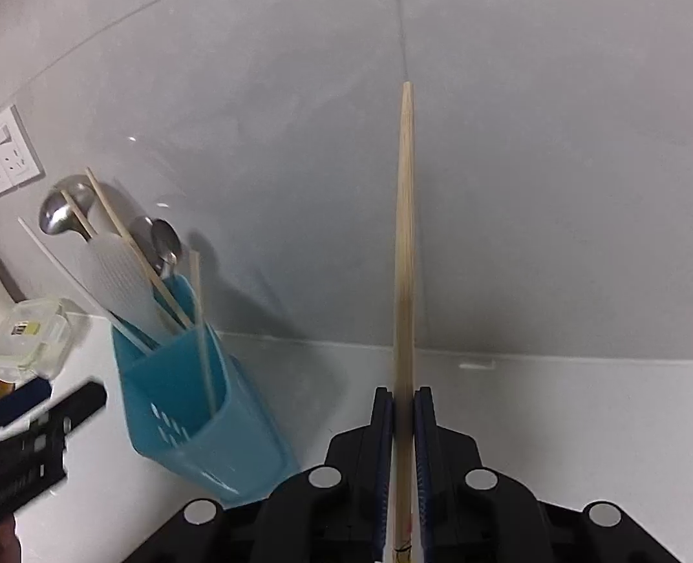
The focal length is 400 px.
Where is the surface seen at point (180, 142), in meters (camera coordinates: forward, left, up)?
(0.270, 0.128, 0.104)

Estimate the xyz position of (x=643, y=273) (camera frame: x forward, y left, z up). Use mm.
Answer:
(238, -220, 9)

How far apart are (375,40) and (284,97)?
0.068 metres

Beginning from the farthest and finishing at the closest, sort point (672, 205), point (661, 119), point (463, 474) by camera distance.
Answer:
point (672, 205) > point (661, 119) > point (463, 474)

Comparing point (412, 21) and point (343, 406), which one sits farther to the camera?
point (343, 406)

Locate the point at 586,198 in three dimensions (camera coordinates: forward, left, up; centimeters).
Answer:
(21.7, -15.0, 5.5)

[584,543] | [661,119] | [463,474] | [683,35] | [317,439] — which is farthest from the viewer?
[317,439]

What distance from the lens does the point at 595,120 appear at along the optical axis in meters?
0.180

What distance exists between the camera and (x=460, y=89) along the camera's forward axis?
0.643 feet

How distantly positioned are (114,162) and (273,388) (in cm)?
26.3

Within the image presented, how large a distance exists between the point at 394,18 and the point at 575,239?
0.605 ft

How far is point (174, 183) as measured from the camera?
11.86 inches

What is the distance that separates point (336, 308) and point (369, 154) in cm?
16.0

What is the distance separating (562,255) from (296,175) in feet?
0.644

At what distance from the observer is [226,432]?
0.737ft

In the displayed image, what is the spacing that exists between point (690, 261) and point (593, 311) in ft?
0.307

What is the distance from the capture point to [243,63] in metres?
0.216

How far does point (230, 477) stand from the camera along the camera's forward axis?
0.825 ft

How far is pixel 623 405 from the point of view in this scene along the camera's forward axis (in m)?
0.282

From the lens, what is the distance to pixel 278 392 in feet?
1.240

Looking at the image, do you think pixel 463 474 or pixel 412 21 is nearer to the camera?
pixel 463 474

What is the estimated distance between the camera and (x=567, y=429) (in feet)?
0.931
